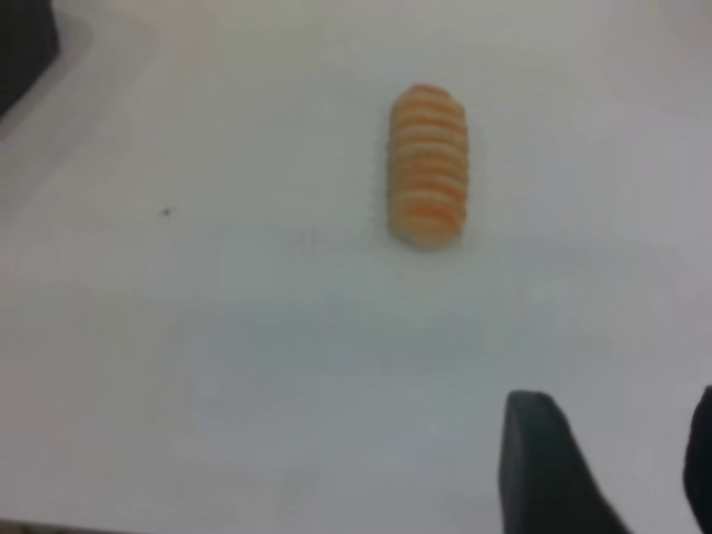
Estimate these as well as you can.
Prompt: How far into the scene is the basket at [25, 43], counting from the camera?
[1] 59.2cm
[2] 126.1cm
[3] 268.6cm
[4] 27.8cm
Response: 1

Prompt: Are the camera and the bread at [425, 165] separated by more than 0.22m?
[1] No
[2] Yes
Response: 2

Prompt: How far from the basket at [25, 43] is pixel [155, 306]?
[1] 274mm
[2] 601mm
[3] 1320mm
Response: 1

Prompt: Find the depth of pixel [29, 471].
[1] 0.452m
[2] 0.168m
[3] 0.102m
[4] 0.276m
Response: 1

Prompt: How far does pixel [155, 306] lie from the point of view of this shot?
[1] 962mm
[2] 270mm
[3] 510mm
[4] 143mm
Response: 3

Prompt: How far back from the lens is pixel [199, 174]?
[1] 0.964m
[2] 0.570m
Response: 2

